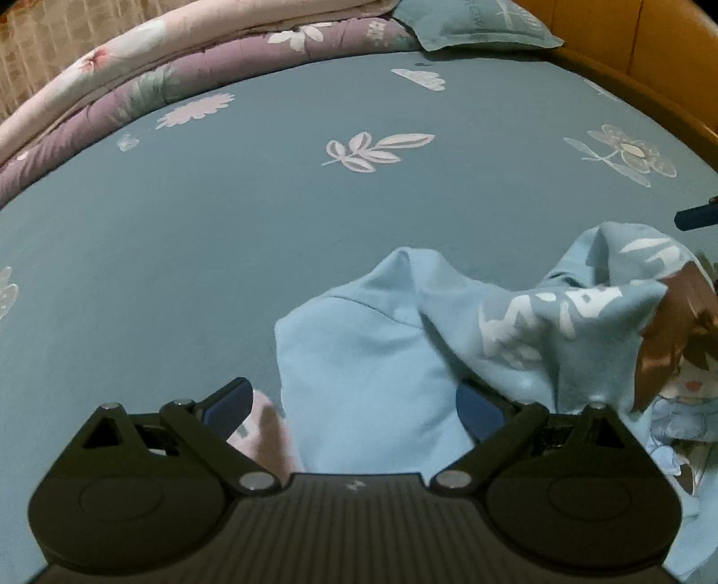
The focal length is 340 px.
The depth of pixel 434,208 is 25 cm.
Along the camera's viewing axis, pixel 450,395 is 14 cm out.
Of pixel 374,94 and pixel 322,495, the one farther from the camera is pixel 374,94.
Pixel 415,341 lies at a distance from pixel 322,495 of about 11 cm.
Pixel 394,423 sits 14 cm from the camera.
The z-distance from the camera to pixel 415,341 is 16 cm.
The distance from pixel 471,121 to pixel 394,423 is 37 cm.
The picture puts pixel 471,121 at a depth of 35 cm.
